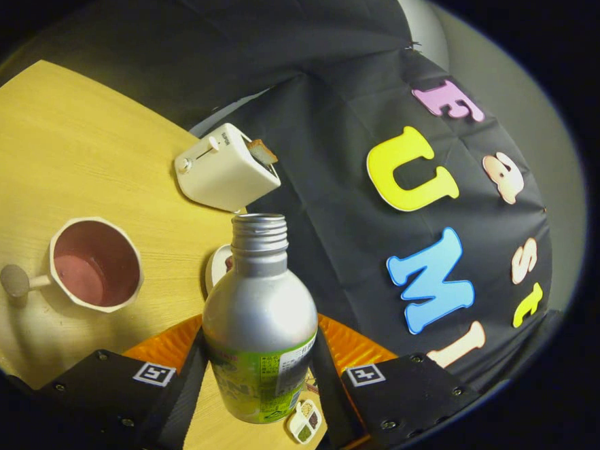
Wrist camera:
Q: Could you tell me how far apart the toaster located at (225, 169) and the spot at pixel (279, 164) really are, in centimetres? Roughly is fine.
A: Approx. 46 cm
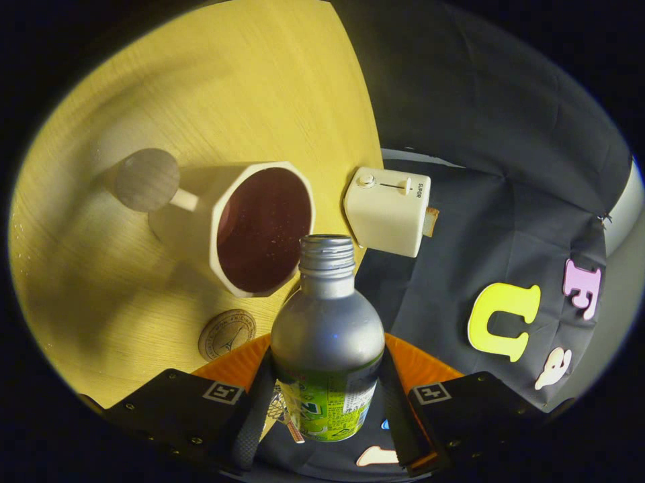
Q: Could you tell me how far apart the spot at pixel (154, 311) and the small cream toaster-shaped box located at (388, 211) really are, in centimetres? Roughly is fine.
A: Approx. 37 cm
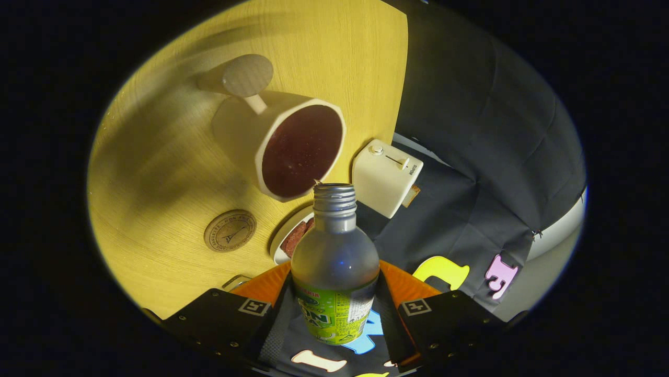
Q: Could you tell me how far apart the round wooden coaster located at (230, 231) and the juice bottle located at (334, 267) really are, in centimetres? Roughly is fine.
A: Approx. 19 cm
